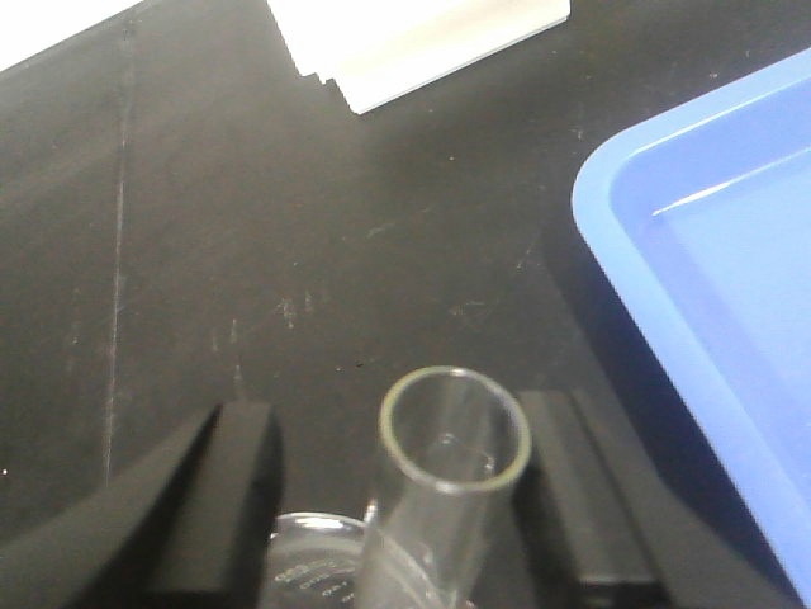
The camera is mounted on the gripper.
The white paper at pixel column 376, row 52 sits 304 mm from the camera.
